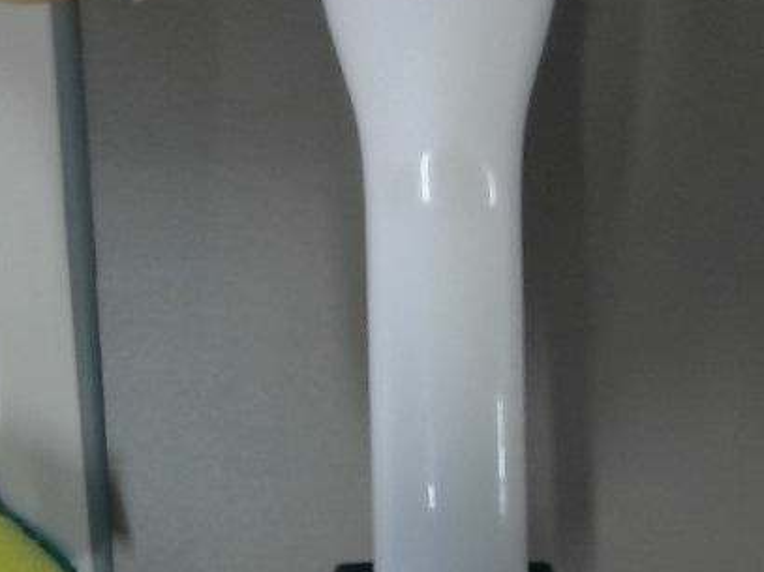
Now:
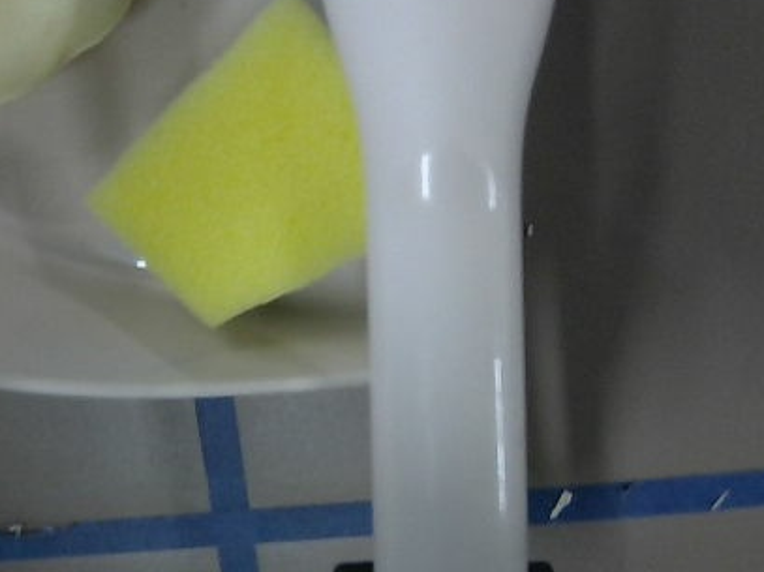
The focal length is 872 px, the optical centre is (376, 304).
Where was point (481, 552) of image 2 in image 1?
moved
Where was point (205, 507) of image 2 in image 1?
out of view
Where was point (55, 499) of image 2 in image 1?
out of view
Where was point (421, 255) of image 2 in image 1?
moved
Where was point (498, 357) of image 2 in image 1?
moved
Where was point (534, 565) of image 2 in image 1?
on the gripper
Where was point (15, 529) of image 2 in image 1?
out of view
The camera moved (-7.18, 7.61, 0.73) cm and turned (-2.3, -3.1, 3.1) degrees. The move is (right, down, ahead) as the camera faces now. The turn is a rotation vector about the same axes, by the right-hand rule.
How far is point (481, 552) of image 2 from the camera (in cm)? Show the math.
In image 1: it moved, so can't triangulate
Depth ≈ 12.7 cm
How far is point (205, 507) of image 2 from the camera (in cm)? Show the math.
In image 1: out of view, so can't triangulate
Depth ≈ 22.0 cm
